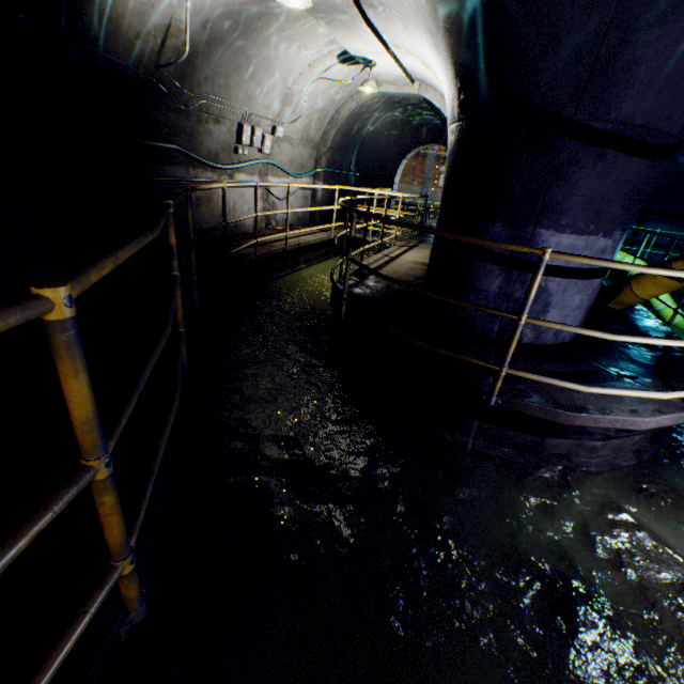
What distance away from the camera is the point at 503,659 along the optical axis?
206cm

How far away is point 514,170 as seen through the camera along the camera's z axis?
3.46m

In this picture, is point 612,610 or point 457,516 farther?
point 457,516

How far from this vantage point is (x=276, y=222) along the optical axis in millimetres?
9430

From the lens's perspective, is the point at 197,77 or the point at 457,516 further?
the point at 197,77

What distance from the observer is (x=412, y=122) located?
13938mm

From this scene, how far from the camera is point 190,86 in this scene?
5543 millimetres

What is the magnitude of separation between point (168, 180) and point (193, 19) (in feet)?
7.07

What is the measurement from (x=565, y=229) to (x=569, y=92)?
1189mm

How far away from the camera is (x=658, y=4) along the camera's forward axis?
2459mm

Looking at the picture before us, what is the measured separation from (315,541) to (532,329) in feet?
10.8

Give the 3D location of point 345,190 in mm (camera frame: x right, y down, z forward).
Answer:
(139, -5631, 12734)

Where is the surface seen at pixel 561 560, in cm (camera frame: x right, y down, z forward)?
(161, 160, 251)

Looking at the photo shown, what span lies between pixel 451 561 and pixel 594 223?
3482 mm

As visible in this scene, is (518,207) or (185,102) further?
(185,102)

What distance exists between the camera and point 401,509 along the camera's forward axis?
9.17 ft

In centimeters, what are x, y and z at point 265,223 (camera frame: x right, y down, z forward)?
(-201, -311, 899)

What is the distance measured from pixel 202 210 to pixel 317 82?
13.8 ft

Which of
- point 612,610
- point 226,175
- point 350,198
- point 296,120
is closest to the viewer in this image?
point 612,610

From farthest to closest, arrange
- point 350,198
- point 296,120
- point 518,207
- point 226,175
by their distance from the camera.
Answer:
point 296,120
point 226,175
point 350,198
point 518,207

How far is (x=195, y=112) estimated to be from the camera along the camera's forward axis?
593cm

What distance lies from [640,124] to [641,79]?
371 mm

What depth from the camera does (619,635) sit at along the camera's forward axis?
207 cm
